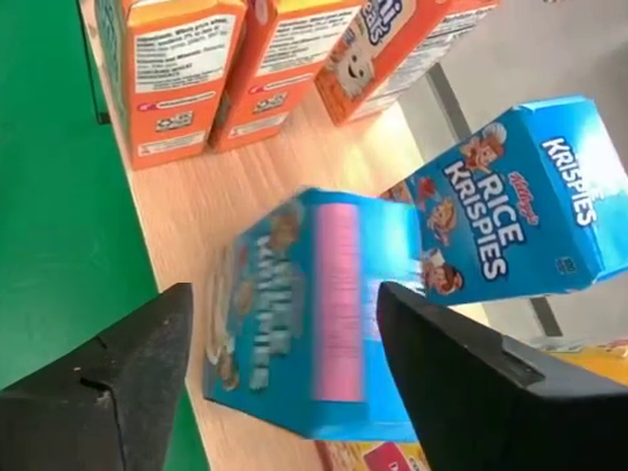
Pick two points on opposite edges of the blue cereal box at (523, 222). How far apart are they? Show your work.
Real size: about 7.2 cm
Edges: (482, 128), (554, 292)
Size in the image = sqrt((554 - 482)^2 + (292 - 128)^2) = 179 px
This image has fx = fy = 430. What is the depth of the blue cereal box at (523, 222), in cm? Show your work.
Distance = focal length * real size / size in the image = 430 * 7.2 / 179 = 17.3 cm
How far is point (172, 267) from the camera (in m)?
0.233
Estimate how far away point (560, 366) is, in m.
0.066
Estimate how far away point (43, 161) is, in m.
0.373
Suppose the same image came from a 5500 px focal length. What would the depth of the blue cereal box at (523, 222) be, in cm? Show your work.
Distance = focal length * real size / size in the image = 5500 * 7.2 / 179 = 221.2 cm
